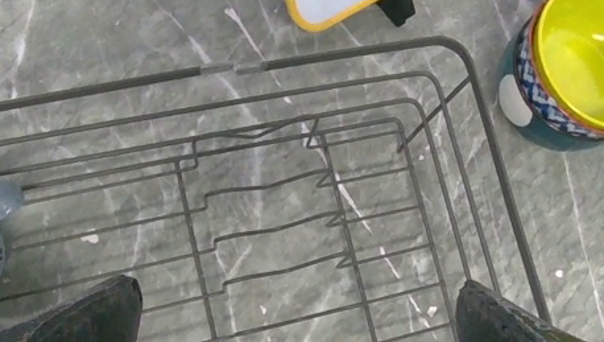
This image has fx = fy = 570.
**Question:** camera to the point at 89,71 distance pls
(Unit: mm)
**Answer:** 447 mm

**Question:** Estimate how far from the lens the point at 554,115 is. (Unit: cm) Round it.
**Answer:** 40 cm

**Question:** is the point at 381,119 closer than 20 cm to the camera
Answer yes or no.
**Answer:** no

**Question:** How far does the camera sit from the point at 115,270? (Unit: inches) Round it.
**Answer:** 16 in

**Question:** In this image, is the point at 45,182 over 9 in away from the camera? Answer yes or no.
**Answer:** yes

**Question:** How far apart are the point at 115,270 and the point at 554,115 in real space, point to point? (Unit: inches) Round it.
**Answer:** 13 in

